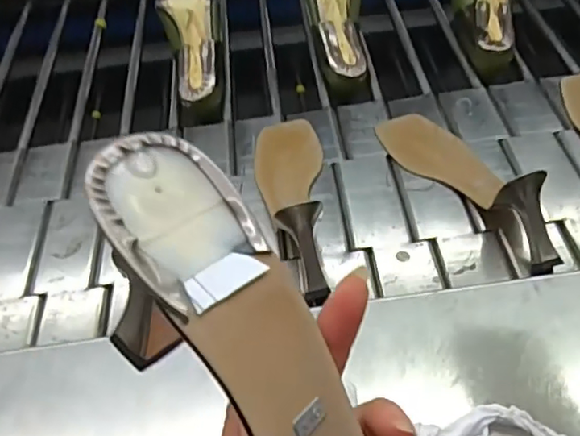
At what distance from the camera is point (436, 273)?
0.546 meters

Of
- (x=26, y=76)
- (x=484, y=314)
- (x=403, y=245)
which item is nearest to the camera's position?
(x=484, y=314)

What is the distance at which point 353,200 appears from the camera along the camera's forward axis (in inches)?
24.17

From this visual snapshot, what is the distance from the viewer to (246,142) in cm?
69.0

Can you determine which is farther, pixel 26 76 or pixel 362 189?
pixel 26 76

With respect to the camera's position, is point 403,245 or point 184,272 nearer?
point 184,272

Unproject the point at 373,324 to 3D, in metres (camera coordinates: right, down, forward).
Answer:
(0.068, 0.087, 0.472)

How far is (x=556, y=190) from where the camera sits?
59.9 centimetres

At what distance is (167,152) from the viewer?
19.1cm

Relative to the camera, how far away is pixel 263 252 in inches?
7.49

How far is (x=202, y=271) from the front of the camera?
178 mm

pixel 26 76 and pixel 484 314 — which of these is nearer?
pixel 484 314

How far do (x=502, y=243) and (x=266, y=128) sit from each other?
303mm

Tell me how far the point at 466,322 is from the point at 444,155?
0.237 m

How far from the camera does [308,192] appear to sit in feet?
2.052

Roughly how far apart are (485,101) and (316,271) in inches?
13.08

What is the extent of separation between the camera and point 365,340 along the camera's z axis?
18.19 inches

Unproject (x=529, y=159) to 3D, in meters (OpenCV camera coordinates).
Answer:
(0.263, -0.064, 0.633)

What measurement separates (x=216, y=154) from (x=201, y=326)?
0.533m

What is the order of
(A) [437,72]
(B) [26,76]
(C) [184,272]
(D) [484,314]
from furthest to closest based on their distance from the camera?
(A) [437,72]
(B) [26,76]
(D) [484,314]
(C) [184,272]

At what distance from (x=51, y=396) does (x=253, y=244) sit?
1.129 ft

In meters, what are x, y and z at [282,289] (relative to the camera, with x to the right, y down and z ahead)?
(-0.002, 0.023, 0.185)

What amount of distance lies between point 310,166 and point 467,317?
0.260 meters
